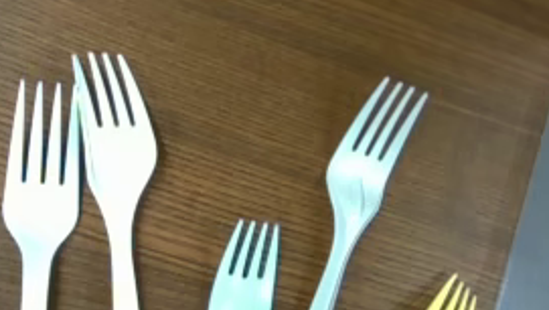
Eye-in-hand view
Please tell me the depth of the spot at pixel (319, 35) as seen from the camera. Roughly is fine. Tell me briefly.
Close to 11 inches.
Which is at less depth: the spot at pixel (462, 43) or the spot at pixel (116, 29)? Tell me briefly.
The spot at pixel (116, 29) is closer.
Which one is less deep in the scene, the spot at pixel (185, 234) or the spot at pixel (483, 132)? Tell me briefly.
The nearer one is the spot at pixel (185, 234).
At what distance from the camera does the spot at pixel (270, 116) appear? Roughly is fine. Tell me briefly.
I'd say 11 inches.
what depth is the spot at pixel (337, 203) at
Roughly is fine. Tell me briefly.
11 inches from the camera.
